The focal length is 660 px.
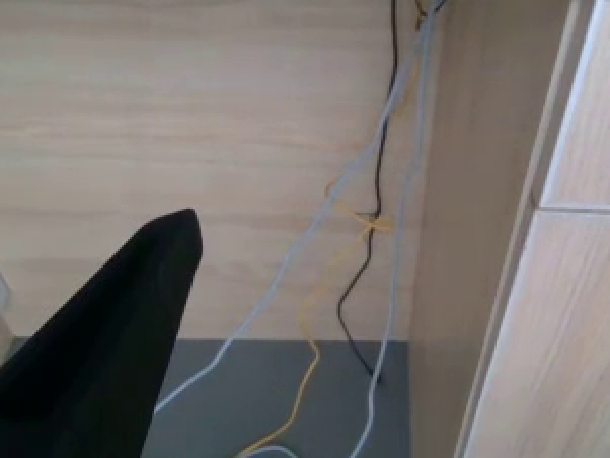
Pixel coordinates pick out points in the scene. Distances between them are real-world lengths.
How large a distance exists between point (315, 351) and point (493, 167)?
842 millimetres

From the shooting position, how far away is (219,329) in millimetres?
1285

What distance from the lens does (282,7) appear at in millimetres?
840

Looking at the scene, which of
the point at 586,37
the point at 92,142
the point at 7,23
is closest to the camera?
the point at 586,37

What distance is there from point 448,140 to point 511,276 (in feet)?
1.091

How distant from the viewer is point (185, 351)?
1292 mm

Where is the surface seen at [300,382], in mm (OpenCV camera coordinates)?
(0, 273, 1220)

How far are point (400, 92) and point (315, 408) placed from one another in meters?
0.580

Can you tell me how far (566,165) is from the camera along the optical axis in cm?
33.4

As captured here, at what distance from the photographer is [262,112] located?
0.946 m

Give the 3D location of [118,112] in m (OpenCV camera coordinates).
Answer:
(-0.240, -0.153, 0.970)

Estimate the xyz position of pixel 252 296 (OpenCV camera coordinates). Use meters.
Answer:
(-0.083, 0.120, 1.210)

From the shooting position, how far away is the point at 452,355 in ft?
2.110

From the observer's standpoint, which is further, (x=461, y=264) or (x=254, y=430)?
(x=254, y=430)

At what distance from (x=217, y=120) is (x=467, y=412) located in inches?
22.52

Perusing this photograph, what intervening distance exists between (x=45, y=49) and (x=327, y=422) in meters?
0.701

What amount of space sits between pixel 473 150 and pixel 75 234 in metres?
0.764

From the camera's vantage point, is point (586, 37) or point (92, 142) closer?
point (586, 37)

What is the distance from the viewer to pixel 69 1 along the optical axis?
870mm

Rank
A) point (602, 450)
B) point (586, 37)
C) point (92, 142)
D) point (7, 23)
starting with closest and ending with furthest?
point (586, 37)
point (602, 450)
point (7, 23)
point (92, 142)

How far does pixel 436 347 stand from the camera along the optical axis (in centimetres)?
78.2

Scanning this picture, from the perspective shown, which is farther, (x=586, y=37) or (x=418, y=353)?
(x=418, y=353)

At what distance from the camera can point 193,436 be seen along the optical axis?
46.23 inches
